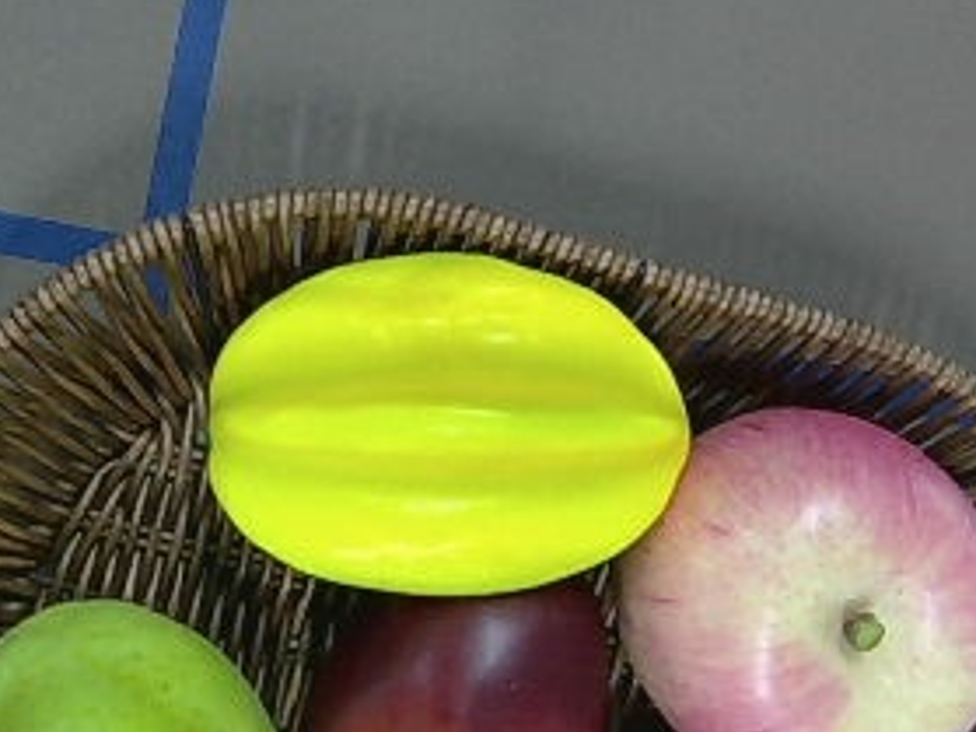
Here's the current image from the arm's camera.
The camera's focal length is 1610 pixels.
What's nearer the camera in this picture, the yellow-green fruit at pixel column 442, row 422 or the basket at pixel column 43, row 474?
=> The yellow-green fruit.
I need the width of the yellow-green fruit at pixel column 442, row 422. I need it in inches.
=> 3.9 in.
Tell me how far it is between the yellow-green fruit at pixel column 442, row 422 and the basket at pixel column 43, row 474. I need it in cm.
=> 10.6 cm.
